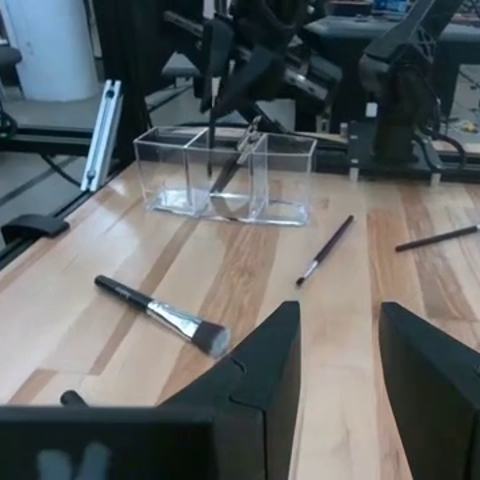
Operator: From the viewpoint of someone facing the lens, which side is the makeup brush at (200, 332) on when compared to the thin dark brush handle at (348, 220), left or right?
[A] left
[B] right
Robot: B
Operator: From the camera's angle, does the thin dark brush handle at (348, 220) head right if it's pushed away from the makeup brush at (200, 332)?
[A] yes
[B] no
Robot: A
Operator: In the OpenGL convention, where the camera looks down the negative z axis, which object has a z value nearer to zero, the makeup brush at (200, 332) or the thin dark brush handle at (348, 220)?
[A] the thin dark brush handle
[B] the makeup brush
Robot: B
